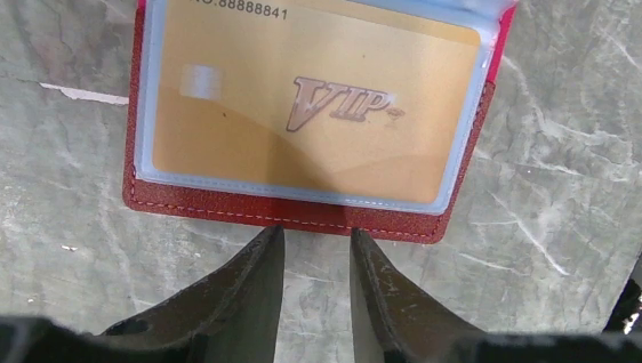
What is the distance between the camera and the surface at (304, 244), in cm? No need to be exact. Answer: 17 cm.
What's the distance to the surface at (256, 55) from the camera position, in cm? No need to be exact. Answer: 13 cm.
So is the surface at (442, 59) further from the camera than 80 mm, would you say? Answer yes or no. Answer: Yes.
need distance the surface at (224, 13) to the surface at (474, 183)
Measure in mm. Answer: 98 mm.
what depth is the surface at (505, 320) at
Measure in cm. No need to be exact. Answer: 19 cm.
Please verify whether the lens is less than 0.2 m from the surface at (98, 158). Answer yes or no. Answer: Yes.
